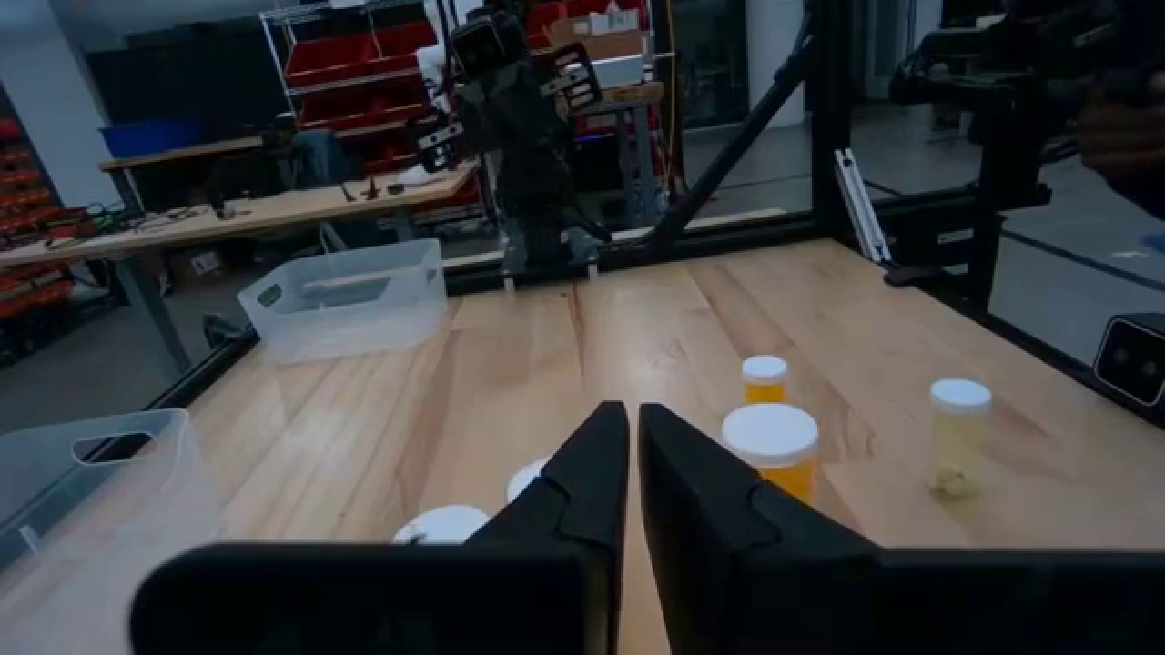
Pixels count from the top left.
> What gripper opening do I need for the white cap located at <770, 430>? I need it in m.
0.045 m
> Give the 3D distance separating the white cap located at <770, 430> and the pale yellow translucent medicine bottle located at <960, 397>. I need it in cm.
10.3 cm
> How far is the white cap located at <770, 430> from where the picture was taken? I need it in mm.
290 mm
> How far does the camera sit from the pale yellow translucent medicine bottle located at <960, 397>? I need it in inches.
11.8 in
